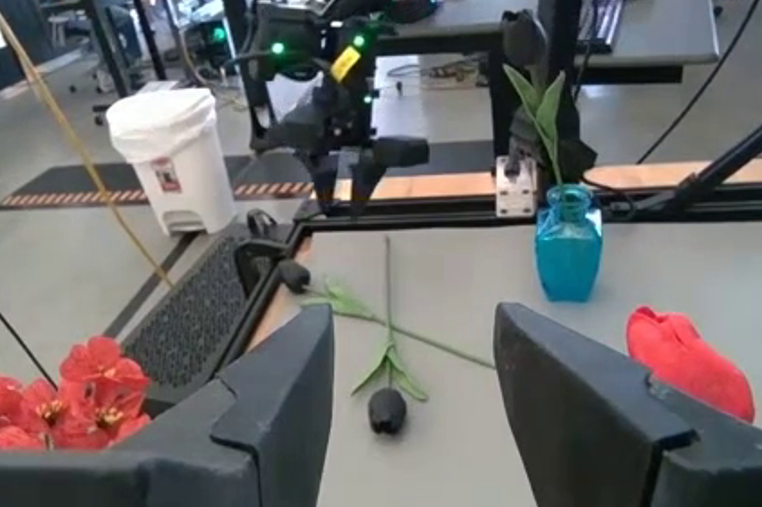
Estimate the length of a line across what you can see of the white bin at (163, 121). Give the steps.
Physical size ≈ 61.6 cm
Edge pixels: (157, 91), (183, 229)
Size in pixels = √((183 − 157)² + (229 − 91)²) = 140 px
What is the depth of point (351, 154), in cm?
61.9
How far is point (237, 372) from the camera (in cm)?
7.6
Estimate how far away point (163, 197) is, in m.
2.58
